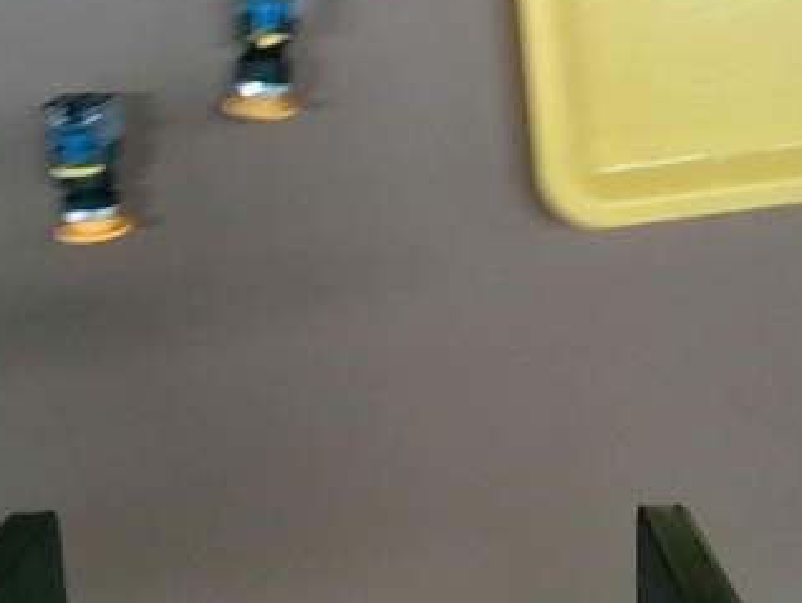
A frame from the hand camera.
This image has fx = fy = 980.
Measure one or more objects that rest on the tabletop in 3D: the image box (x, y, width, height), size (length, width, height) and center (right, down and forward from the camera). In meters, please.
1. small blue figurine: [43, 93, 91, 152]; [0.079, 0.036, 0.037]; [-0.170, -0.074, 0.532] m

